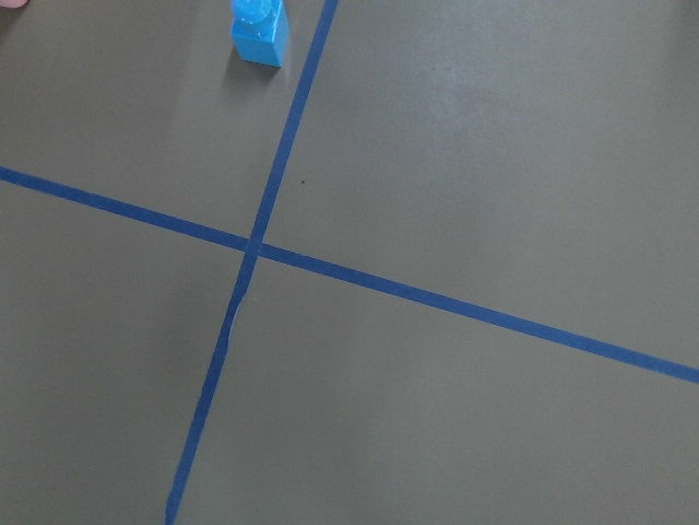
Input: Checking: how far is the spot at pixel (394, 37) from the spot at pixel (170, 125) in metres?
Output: Around 0.18 metres.
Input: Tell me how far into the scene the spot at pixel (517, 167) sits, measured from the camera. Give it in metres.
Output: Around 0.38 metres.
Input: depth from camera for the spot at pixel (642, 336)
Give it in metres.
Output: Around 0.37 metres.
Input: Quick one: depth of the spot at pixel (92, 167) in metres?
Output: Around 0.38 metres.
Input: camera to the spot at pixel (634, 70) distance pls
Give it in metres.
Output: Around 0.38 metres.
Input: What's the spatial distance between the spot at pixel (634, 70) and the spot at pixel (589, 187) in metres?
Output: Around 0.10 metres.
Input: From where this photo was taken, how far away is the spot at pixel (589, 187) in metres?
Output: Around 0.37 metres.
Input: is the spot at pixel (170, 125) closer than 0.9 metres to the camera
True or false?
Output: True.
